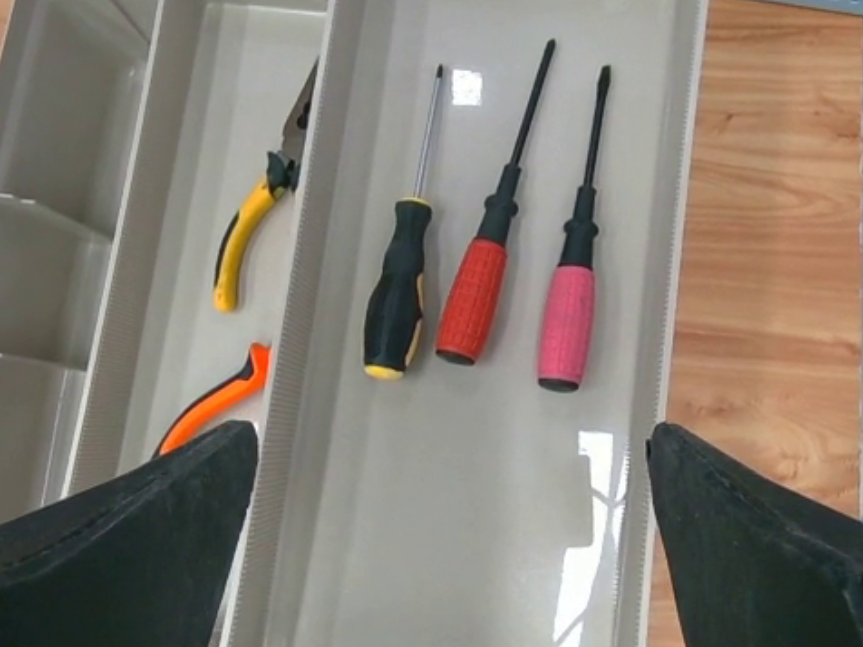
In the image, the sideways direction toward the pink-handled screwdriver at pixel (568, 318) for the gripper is right.
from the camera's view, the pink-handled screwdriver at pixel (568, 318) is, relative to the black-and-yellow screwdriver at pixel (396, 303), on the right.
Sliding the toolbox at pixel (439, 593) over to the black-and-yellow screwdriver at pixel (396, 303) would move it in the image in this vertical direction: up.
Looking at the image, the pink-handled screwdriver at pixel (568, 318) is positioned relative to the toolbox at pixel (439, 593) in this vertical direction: up.
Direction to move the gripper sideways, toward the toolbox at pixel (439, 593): left.
